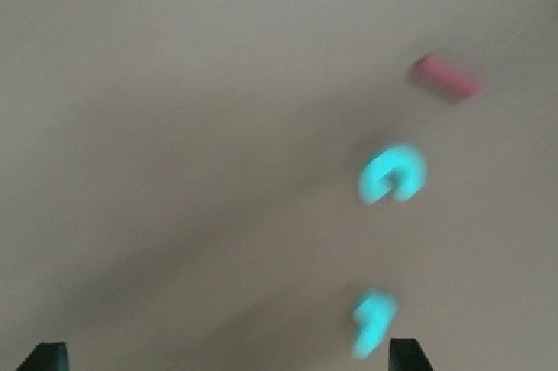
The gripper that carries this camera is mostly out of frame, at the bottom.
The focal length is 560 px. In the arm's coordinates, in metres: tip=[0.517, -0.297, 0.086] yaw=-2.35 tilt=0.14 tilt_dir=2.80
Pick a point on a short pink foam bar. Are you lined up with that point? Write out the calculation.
Short pink foam bar: at (431, 70)
Spot straight below the gripper: (231, 235)
Offset right in the image ≈ 0.088 m
Offset up in the image ≈ 0.073 m
Image right, in the arm's axes = (cos(yaw), sin(yaw)) = (cos(-2.35), sin(-2.35)) = (-0.703, -0.711)
Image up, in the arm's axes = (-sin(yaw), cos(yaw)) = (0.711, -0.703)
Move = offset right * image right + offset up * image up = 0.088 * (-0.703, -0.711) + 0.073 * (0.711, -0.703) = (-0.010, -0.114) m
New position = tip + move = (0.517, -0.297) + (-0.010, -0.114) = (0.507, -0.411) m
Length of the move = sqrt((-0.010)^2 + (-0.114)^2) = 0.114 m
Lined up (within 0.02 m)? 0.114 >= 0.02, so no
